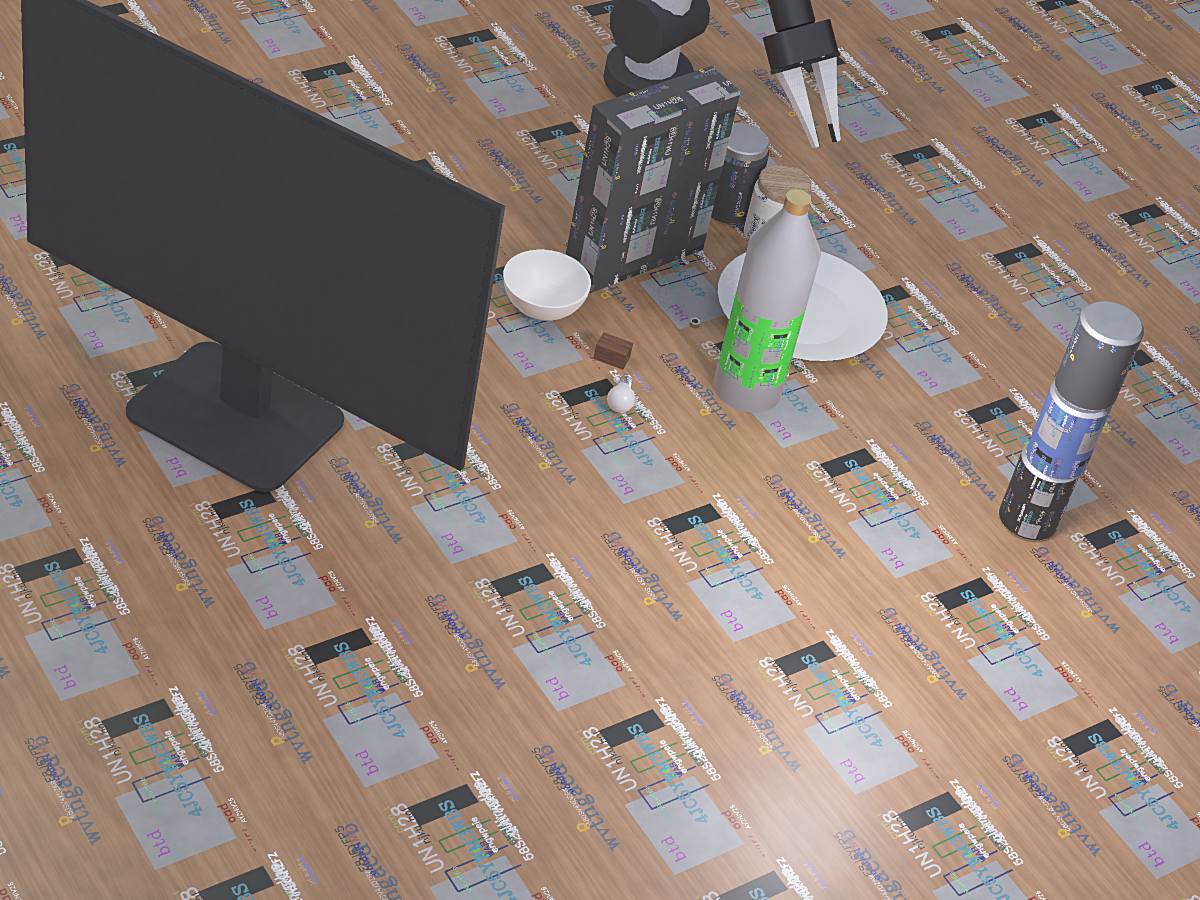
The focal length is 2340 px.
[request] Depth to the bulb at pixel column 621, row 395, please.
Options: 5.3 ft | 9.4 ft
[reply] 9.4 ft
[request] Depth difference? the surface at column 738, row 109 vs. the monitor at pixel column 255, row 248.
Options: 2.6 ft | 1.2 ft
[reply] 2.6 ft
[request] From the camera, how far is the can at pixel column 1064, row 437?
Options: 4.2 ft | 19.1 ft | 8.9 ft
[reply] 8.9 ft
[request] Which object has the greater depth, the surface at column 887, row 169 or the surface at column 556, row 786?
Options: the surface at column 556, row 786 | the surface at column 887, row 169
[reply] the surface at column 887, row 169
